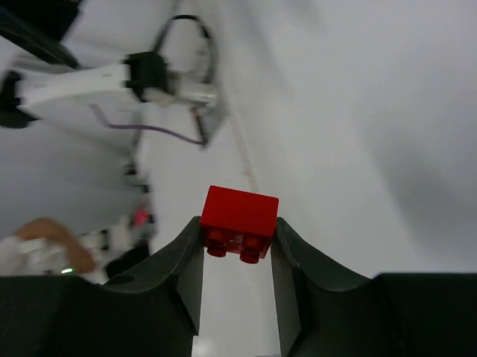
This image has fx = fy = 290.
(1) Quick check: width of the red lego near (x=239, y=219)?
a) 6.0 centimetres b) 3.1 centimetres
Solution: b
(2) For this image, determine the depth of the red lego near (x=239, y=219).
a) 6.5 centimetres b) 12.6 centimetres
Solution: b
